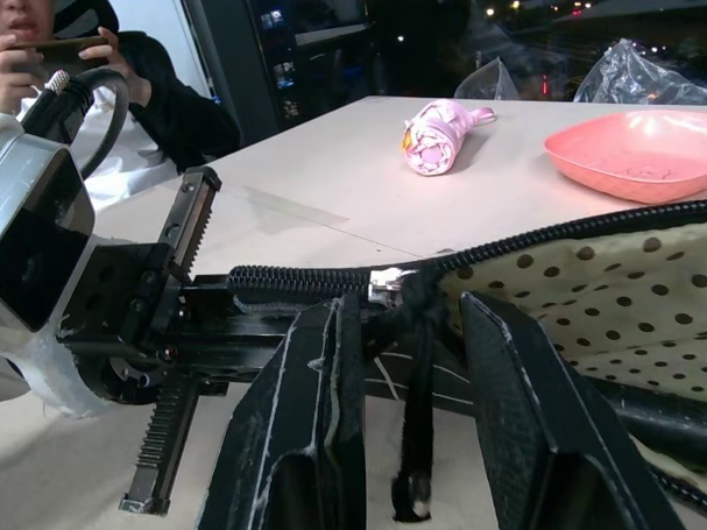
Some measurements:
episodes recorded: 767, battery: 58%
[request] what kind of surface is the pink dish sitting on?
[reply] A pale, light-coloured tabletop
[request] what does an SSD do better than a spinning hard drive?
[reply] Reads and writes data faster
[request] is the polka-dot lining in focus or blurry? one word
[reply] Focused
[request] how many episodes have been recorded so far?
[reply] 767 episodes have been recorded so far.
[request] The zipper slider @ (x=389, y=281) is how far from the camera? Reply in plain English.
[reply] About 9.7 centimeters.
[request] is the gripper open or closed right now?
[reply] The gripper is open, with a gap between its two black fingers.
